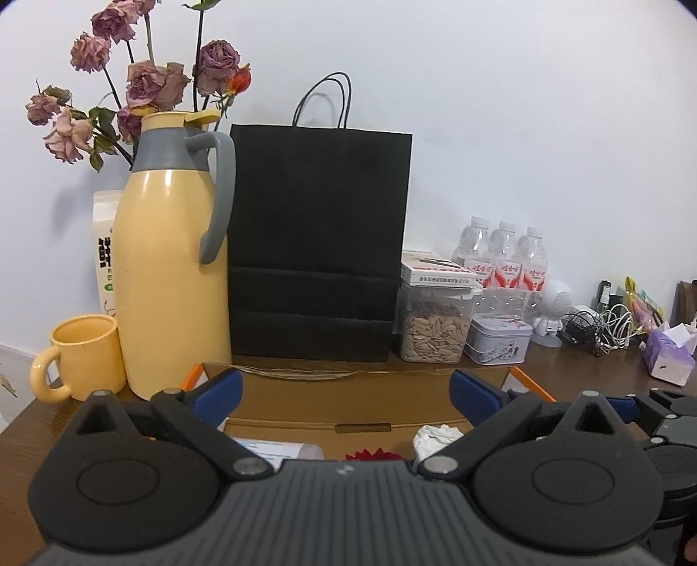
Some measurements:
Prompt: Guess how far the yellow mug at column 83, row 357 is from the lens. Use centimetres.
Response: Around 27 cm.

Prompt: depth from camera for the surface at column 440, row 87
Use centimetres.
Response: Roughly 49 cm from the viewpoint.

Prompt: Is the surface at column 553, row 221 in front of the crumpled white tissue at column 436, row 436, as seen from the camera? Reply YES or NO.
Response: NO

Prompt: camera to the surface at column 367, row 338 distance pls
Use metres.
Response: It's 0.47 m away.

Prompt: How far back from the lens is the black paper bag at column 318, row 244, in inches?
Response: Its depth is about 17 in.

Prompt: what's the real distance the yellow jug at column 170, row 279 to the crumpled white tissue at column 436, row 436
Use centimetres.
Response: Best guess: 28 cm.

